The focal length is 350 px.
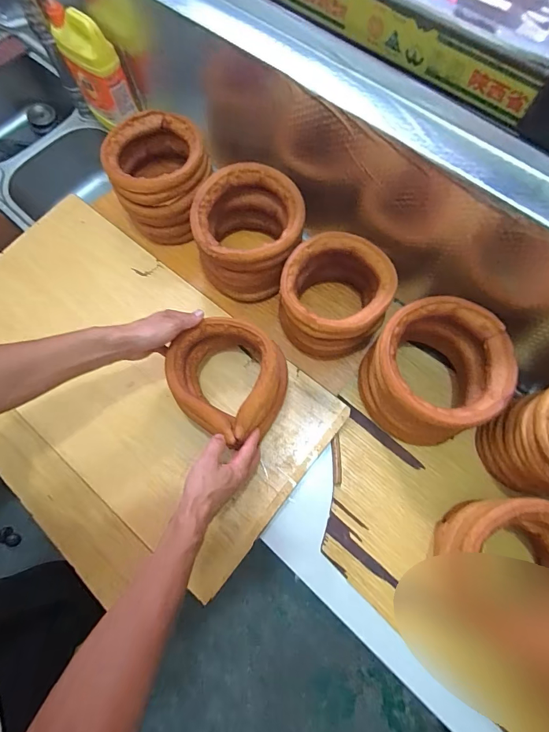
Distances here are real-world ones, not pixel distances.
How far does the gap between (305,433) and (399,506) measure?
0.658ft

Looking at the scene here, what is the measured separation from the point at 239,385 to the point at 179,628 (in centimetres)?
114.4

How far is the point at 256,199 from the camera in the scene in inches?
28.20

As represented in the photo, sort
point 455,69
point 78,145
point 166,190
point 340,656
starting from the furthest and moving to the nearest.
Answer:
point 340,656, point 78,145, point 166,190, point 455,69

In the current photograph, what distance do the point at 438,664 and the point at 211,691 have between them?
1109 millimetres

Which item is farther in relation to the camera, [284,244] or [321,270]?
[321,270]

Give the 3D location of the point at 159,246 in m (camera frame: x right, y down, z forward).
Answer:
(-0.259, -0.270, 0.800)

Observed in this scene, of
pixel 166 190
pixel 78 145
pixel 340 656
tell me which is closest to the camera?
pixel 166 190

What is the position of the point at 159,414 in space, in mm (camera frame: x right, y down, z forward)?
(-218, 91, 670)

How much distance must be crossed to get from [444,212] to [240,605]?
144.4 cm

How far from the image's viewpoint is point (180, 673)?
1.165 meters

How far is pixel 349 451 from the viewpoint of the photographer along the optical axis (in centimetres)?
64.4

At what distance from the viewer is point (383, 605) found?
1.857 ft

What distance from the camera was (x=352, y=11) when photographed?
1.565 ft

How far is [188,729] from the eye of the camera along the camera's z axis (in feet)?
3.968

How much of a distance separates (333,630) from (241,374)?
1145 millimetres

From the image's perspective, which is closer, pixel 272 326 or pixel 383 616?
pixel 383 616

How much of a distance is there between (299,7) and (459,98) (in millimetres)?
270

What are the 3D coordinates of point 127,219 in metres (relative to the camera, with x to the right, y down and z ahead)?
(-0.343, -0.342, 0.826)

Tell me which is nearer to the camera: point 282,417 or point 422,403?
point 422,403

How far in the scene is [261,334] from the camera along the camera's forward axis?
1.966ft

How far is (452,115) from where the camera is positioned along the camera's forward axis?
46.3 centimetres

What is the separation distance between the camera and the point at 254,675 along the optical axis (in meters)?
1.157
